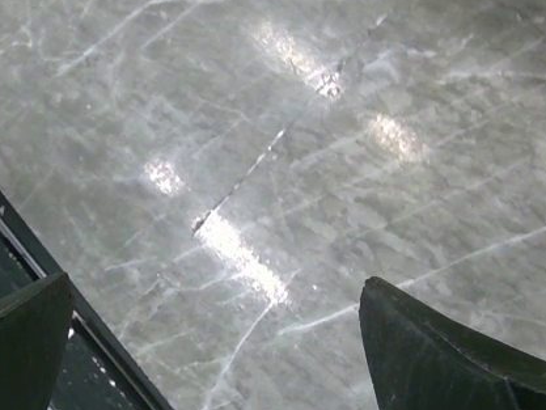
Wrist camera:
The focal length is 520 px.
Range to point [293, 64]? Approximately 14.9 in.
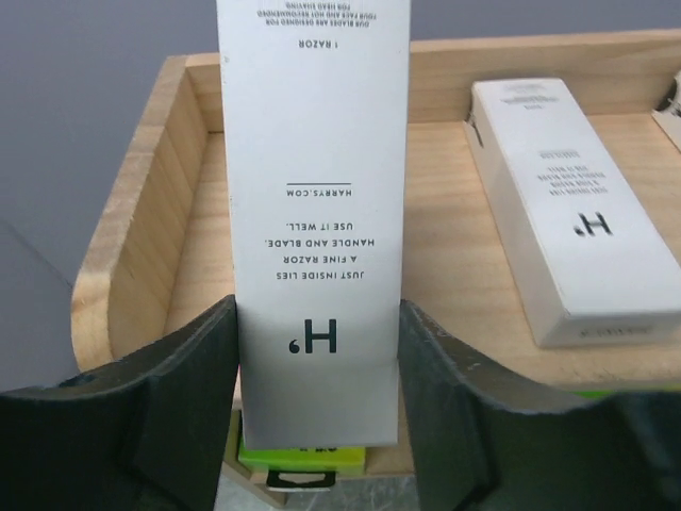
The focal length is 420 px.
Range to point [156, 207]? Approximately 8.0 in.
